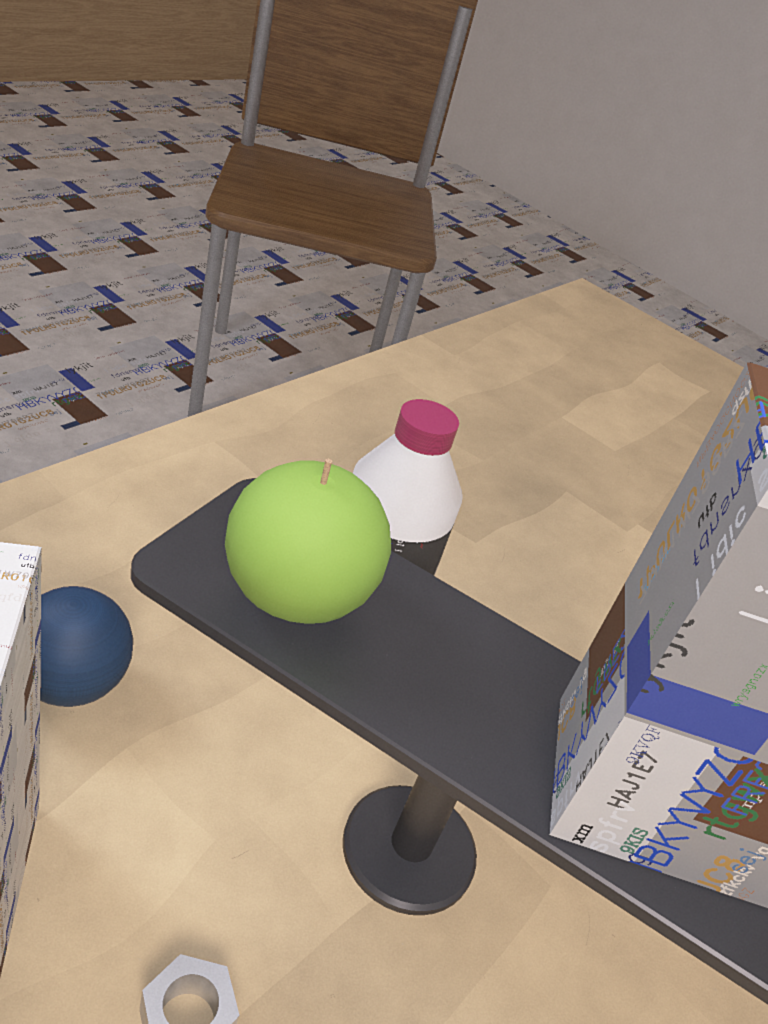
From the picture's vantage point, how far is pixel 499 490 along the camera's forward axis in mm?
673

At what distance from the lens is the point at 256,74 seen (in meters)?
1.884

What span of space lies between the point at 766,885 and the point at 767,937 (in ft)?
0.055

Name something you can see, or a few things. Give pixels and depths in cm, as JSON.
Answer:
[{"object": "ball", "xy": [82, 646], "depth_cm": 41.5}]

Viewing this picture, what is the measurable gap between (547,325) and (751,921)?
26.85 inches

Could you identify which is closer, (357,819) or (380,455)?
(357,819)

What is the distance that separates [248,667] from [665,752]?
0.866 ft

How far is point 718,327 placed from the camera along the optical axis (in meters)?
3.038

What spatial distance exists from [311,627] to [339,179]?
1.753 m

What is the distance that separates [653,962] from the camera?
417 mm

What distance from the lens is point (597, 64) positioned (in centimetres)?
316.8

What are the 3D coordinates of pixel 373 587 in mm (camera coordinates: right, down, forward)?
(-4, 28, 347)

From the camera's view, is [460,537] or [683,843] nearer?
[683,843]

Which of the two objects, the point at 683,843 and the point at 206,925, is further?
the point at 206,925

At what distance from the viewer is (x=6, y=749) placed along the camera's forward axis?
291mm

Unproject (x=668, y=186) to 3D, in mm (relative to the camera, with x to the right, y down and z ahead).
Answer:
(962, -1101, 3128)

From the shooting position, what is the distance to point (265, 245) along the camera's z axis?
2.700m

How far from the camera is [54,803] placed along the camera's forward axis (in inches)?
16.04
